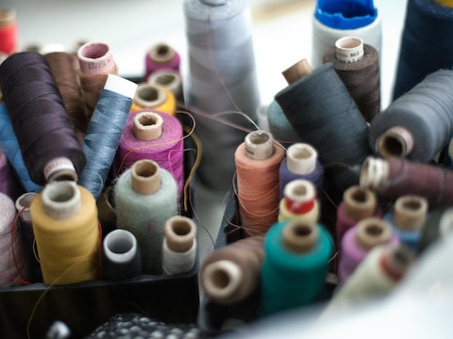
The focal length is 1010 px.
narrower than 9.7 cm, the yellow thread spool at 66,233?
Yes.

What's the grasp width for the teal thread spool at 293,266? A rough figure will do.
Approximately 4 cm.

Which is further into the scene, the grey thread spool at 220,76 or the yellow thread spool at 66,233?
The grey thread spool.

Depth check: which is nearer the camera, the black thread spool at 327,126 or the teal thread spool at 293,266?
The teal thread spool.

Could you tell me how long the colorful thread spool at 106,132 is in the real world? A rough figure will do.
Approximately 8 cm.

